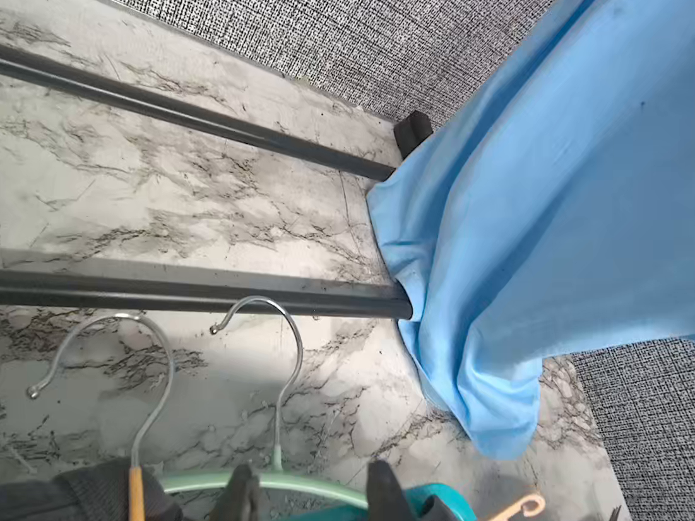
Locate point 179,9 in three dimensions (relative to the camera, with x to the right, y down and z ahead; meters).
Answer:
(-0.177, -0.248, 0.418)

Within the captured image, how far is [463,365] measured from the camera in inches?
16.11

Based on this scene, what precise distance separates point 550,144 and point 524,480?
0.327 m

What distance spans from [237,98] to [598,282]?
35.1 cm

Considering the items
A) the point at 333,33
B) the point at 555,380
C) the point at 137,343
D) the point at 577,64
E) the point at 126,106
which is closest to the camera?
the point at 137,343

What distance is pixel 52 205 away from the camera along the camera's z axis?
0.269 m

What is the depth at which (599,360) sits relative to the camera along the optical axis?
0.699 meters

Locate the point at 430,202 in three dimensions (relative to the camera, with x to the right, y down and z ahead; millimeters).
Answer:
(83, -57, 444)

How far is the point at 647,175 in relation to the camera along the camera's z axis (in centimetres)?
32.2

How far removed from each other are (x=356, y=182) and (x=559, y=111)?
20.9 centimetres

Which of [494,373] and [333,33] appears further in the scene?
[333,33]

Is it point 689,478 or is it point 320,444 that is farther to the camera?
point 689,478

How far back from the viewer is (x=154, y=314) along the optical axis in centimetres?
28.8

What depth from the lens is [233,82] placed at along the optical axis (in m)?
0.426

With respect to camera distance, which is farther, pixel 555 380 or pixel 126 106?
pixel 555 380

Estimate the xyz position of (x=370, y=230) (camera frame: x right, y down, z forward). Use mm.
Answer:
(24, -32, 476)

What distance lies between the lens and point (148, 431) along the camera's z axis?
26.0 cm

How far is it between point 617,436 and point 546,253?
1.472ft

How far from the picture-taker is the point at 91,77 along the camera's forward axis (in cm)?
31.2

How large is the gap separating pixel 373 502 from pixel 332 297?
0.278 meters

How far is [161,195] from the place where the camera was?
0.325m

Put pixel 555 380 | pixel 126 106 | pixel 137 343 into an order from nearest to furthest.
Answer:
pixel 137 343
pixel 126 106
pixel 555 380

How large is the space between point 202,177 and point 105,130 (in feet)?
0.272
